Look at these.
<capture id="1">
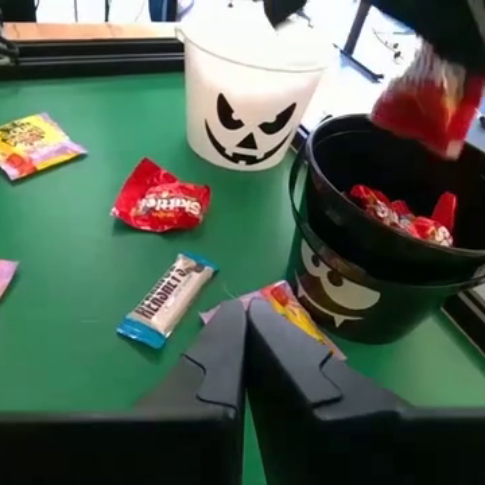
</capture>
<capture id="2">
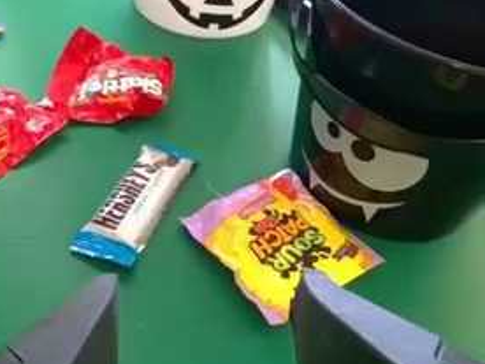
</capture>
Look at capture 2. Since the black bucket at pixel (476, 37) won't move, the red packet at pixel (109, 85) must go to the right in the image to meet it.
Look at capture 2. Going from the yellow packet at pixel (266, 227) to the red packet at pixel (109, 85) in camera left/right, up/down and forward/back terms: 86 millimeters to the left, 87 millimeters up and 67 millimeters forward.
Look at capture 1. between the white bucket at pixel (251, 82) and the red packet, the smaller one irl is the red packet.
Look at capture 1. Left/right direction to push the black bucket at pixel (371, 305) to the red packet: left.
